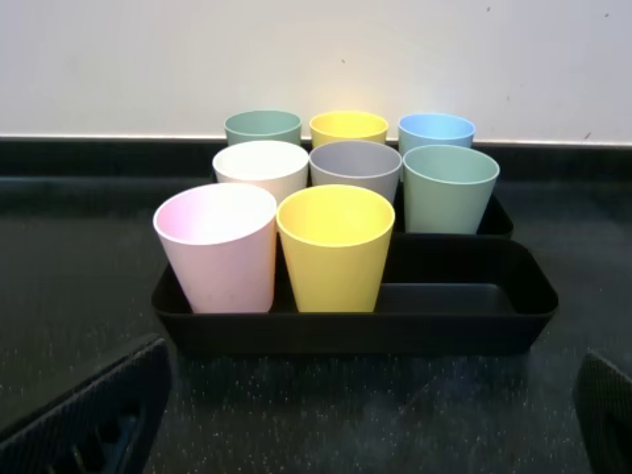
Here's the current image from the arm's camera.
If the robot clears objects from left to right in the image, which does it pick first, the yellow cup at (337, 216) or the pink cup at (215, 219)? the pink cup
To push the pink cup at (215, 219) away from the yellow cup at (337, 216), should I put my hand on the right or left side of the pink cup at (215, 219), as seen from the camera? right
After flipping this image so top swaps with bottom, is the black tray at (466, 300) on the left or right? right
